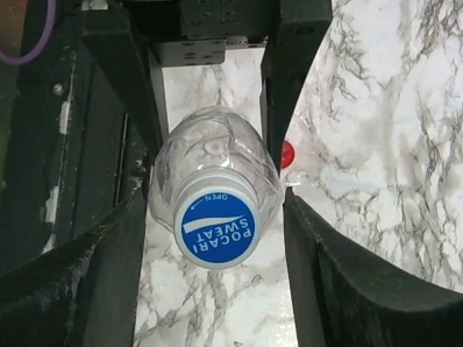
What's the distance between the gripper's fingertips and the bottle near x=214, y=190 in mm? Digits only.
Answer:
5
From the wrist camera view, how far is the cap near x=218, y=229 from the fingertips in mm? Digits only.
Answer:
8
